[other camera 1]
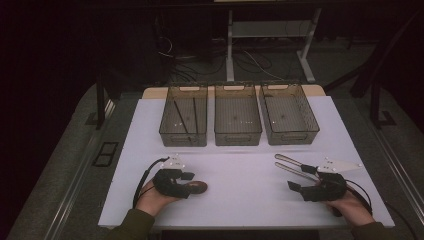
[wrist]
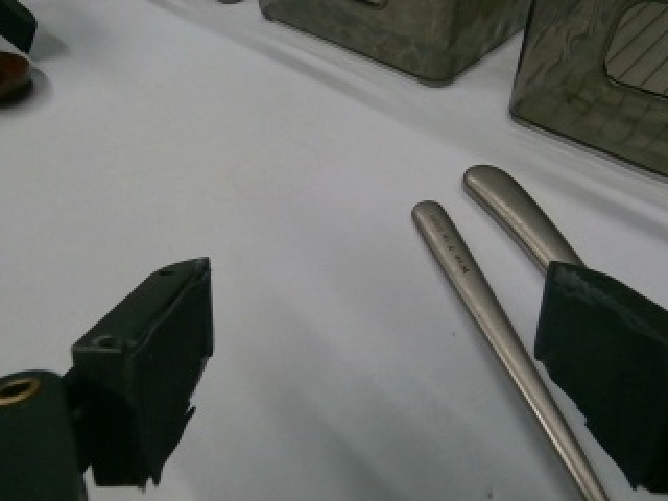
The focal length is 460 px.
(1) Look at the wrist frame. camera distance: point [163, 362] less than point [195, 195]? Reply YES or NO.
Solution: YES.
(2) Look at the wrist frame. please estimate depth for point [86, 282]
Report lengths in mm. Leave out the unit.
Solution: 172
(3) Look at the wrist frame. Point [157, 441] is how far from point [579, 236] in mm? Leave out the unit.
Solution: 152
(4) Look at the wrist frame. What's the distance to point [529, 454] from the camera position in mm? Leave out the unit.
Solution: 119
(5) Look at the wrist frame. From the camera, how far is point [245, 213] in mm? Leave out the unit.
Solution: 186
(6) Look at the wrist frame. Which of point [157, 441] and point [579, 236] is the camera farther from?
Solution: point [579, 236]
